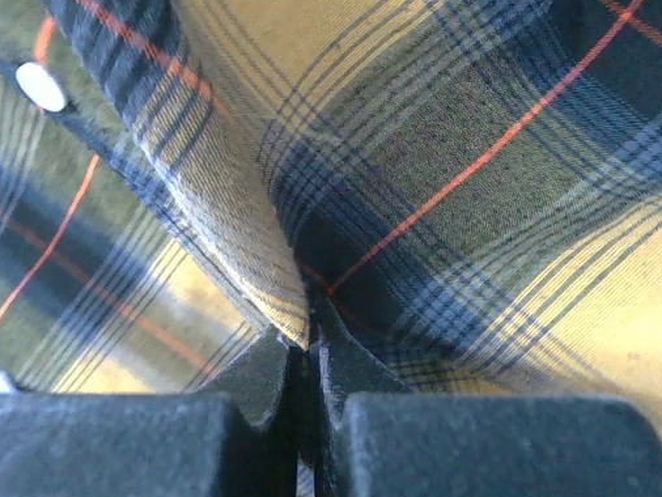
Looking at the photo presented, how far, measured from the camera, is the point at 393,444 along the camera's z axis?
3.3cm

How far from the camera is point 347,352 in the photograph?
99mm

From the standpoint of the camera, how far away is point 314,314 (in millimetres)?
126

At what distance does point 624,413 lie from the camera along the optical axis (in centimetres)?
3.4

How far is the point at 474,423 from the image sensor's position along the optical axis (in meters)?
0.034

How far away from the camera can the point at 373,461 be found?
0.106 feet

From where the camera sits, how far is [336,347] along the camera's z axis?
0.103 m

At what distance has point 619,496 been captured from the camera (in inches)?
1.22

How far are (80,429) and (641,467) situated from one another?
36 mm

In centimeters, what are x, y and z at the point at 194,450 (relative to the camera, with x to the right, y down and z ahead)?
(-0.9, 1.3, 3.2)

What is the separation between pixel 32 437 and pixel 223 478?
13mm

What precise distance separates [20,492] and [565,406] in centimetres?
3.5

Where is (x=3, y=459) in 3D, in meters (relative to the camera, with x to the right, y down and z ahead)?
(-0.021, 0.013, 0.031)

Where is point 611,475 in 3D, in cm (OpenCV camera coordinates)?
(1.7, 1.4, 3.2)

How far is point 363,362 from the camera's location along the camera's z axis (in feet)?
0.309

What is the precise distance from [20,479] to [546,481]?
3.2cm
